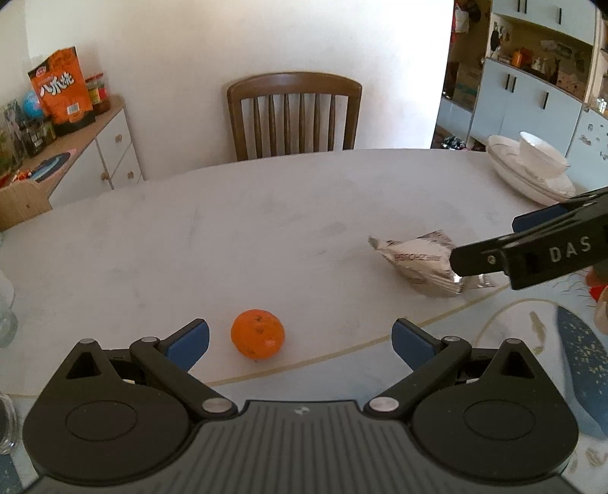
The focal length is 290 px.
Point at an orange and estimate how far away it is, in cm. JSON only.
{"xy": [257, 334], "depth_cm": 18.1}
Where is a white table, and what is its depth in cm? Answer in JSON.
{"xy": [227, 228], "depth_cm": 29.7}
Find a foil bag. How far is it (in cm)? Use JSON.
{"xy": [417, 262], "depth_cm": 21.8}
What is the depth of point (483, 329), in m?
0.208
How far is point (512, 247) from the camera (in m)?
0.107
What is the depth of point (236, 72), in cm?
79.2
